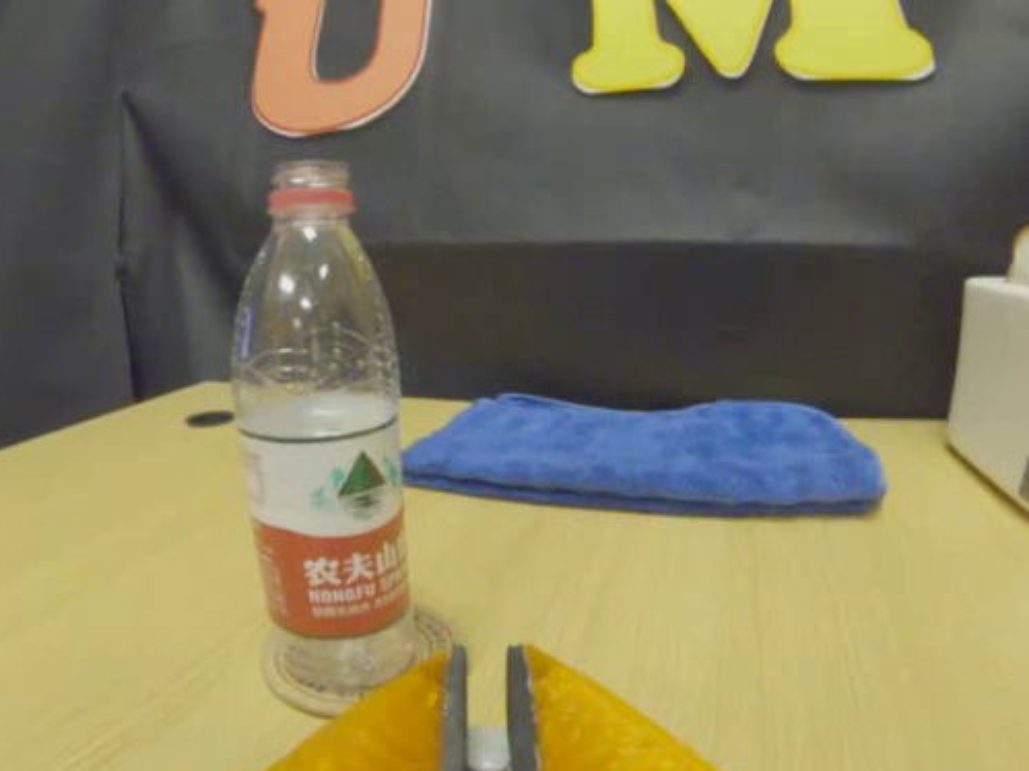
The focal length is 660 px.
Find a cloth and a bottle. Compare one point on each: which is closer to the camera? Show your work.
Cloth: at (718, 456), depth ~ 46.3 cm
Bottle: at (314, 374), depth ~ 22.2 cm
Comparison: 22.2 < 46.3
Answer: bottle
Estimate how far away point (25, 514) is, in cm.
41.9
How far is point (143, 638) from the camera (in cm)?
27.2
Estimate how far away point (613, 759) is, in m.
0.094
